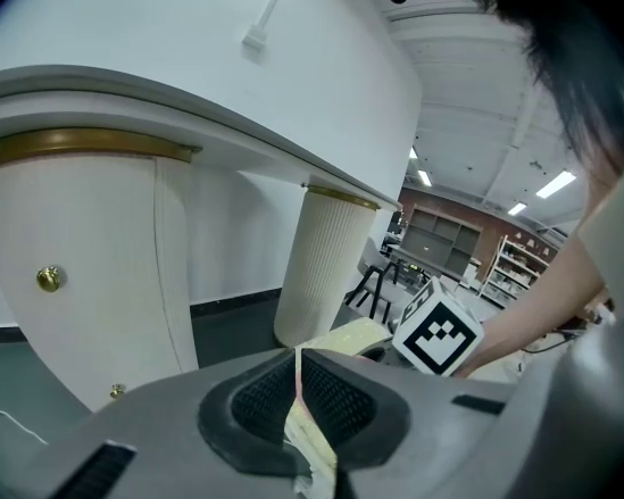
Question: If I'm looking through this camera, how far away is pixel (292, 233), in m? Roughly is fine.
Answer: 1.04

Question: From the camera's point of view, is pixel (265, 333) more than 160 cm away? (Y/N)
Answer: N

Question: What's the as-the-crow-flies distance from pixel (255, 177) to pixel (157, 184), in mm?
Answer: 631

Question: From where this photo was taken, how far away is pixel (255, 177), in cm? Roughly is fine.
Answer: 74

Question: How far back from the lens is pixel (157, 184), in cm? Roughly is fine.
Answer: 17

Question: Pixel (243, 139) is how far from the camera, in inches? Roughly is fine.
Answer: 7

